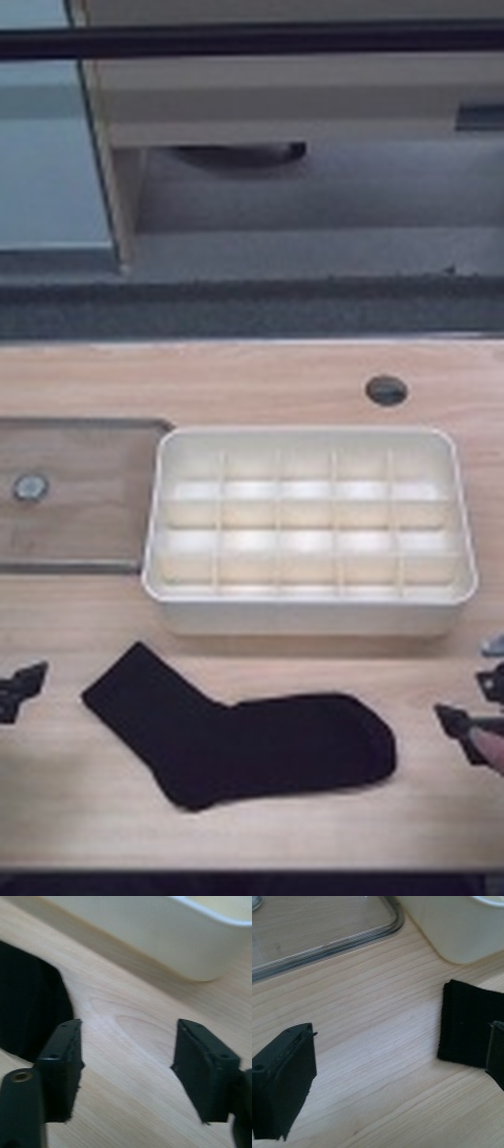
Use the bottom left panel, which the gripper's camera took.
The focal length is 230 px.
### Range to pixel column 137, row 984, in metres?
Depth: 0.203m.

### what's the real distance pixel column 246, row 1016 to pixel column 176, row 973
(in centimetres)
Best guess: 6.7cm.

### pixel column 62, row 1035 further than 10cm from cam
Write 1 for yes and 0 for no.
0

